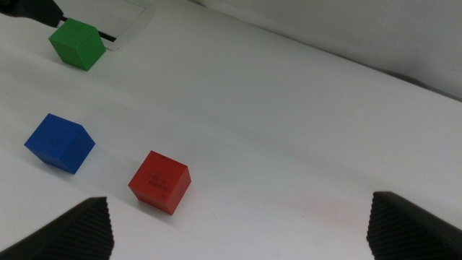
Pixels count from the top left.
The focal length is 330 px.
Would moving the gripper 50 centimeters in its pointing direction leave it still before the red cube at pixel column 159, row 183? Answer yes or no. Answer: No
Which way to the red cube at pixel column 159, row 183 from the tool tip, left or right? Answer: Left, judging by the image.
